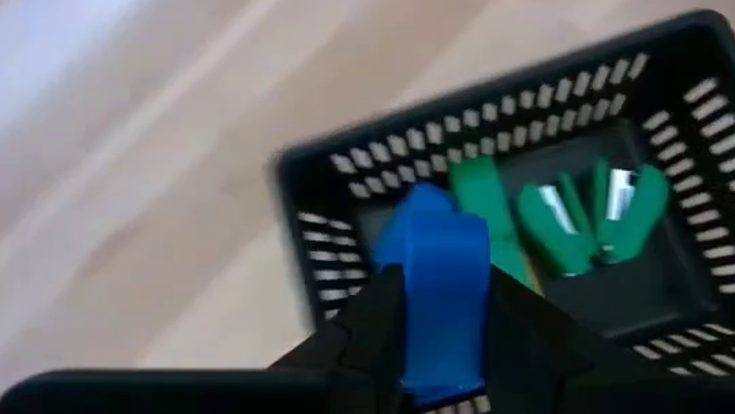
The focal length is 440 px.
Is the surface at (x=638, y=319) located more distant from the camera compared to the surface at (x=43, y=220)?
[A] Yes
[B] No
B
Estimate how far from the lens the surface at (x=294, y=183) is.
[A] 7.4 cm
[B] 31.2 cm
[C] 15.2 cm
C
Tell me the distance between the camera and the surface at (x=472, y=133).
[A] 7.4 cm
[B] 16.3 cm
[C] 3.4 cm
B
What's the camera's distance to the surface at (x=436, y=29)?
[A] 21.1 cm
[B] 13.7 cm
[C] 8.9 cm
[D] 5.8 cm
A
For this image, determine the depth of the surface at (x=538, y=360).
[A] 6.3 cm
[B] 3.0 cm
A
